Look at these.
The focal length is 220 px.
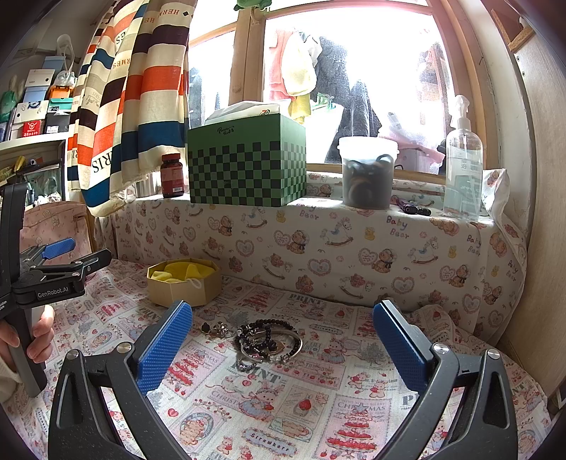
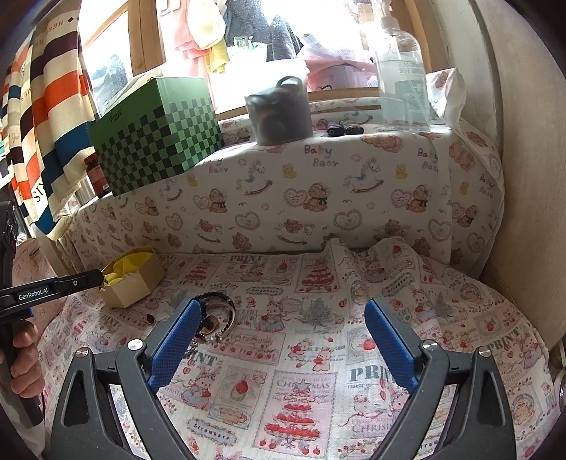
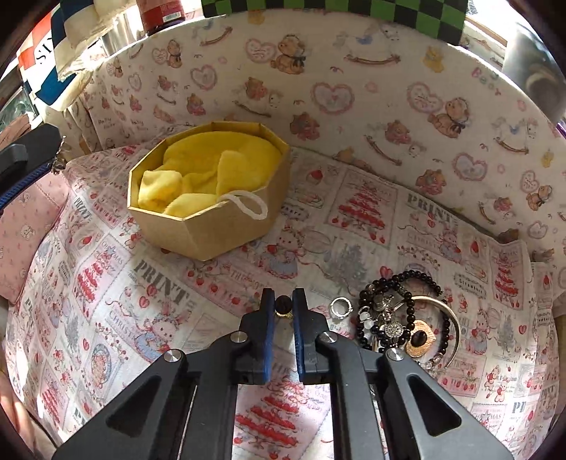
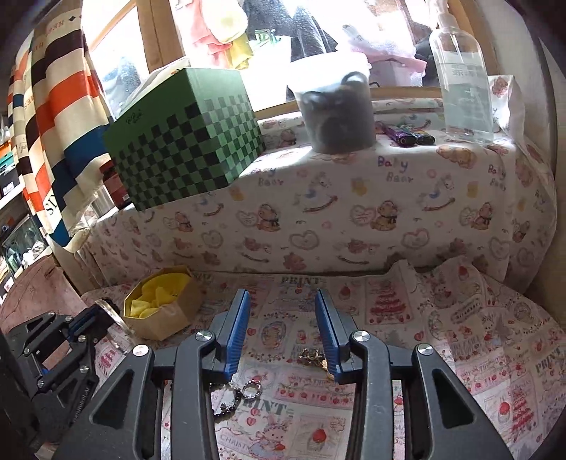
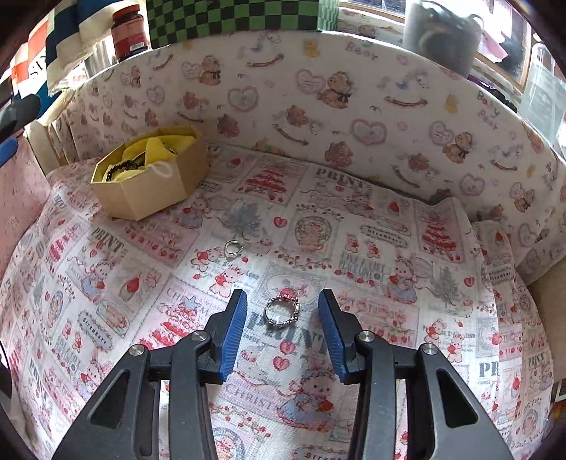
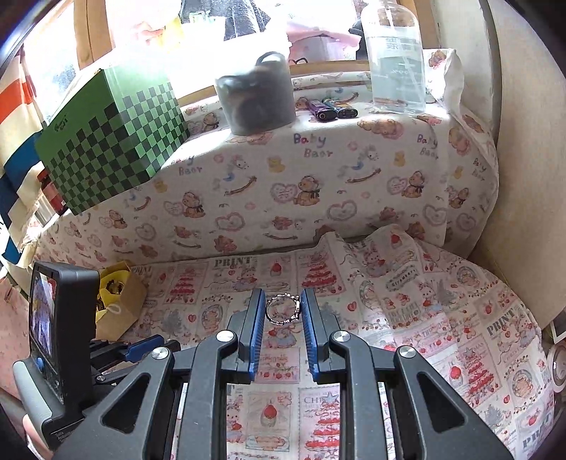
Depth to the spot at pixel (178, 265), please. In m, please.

0.298 m

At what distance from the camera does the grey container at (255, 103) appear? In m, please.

0.183 m

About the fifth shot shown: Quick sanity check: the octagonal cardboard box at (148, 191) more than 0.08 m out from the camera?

Yes

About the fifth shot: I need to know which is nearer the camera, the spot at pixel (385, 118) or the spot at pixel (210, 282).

The spot at pixel (210, 282)

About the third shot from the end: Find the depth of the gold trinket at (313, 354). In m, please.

0.185 m

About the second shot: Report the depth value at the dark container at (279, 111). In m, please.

0.226 m

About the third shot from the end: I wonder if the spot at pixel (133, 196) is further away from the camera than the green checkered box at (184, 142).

Yes

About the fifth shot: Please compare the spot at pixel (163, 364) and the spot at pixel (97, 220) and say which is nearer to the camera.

The spot at pixel (163, 364)

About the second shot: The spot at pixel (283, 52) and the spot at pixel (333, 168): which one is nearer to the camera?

The spot at pixel (333, 168)

